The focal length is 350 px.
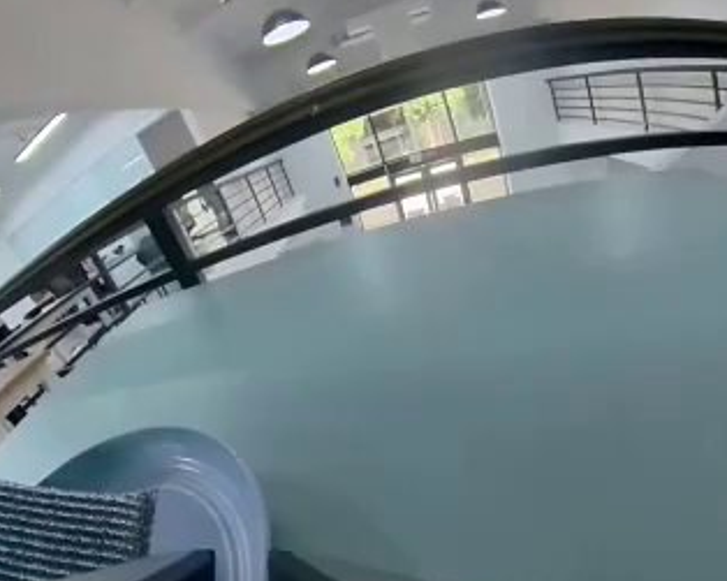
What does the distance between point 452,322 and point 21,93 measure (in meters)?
3.19

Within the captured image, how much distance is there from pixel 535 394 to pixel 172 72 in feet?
17.38

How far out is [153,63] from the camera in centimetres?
355.2

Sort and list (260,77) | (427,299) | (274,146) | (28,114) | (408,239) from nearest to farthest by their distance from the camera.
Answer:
(427,299) < (408,239) < (274,146) < (28,114) < (260,77)

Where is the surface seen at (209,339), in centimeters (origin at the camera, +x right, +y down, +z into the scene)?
(-19.7, 5.8, 42.2)

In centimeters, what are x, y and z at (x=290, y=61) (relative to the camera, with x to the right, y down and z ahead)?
(-100.9, -409.6, 592.6)

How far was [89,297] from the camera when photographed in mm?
2215

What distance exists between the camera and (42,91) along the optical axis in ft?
6.27

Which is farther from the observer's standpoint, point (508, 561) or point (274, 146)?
point (274, 146)

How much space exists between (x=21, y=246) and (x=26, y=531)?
7564mm

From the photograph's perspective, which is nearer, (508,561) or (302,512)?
(508,561)

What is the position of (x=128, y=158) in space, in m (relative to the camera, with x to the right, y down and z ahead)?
(-3.366, -2.241, 4.587)

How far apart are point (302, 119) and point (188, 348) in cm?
49.5

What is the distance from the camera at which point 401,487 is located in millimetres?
174

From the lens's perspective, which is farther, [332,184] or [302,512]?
[332,184]

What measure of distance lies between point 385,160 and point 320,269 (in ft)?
22.09

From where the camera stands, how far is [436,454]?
0.626ft

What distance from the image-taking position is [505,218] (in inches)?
21.24

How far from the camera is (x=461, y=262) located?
1.411 feet

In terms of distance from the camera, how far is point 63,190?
453.0cm

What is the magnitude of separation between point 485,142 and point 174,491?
7541mm

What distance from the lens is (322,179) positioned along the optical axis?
7.11 m

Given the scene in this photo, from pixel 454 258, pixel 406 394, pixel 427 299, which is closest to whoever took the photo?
pixel 406 394
